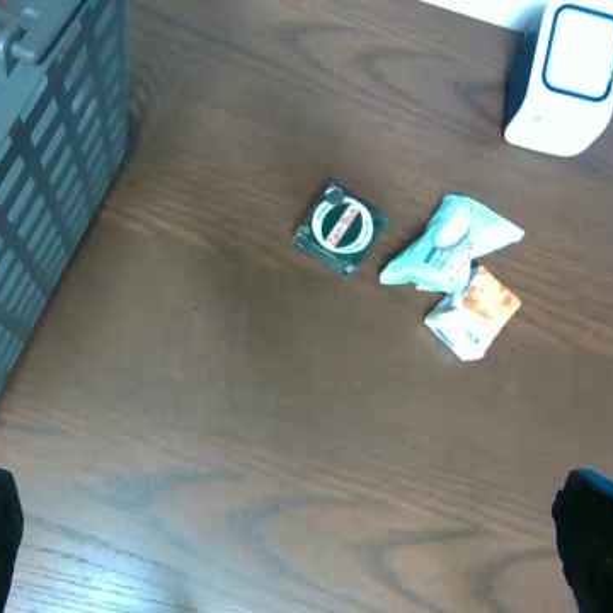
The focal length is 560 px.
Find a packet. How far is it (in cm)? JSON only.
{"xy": [470, 232], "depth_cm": 49.5}
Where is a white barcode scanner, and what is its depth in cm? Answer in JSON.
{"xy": [569, 60], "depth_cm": 51.4}
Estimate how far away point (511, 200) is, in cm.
55.6
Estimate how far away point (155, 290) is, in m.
0.481
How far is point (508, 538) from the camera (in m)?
0.470
